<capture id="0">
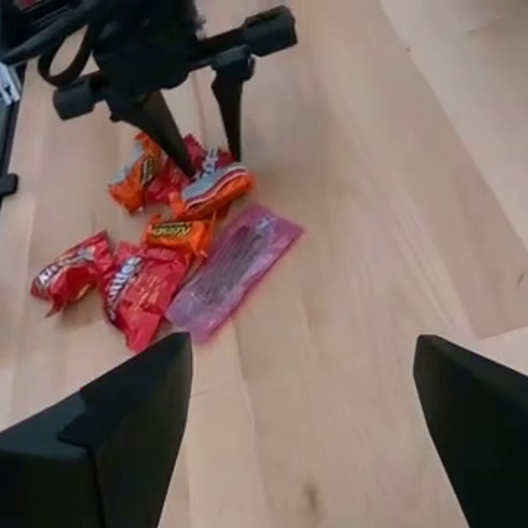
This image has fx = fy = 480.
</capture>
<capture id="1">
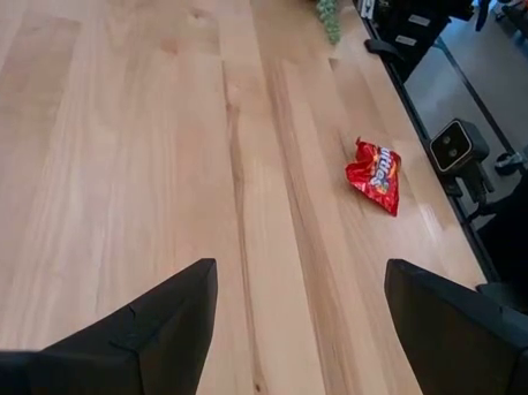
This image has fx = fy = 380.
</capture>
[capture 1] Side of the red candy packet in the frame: right.
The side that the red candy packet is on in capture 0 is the left.
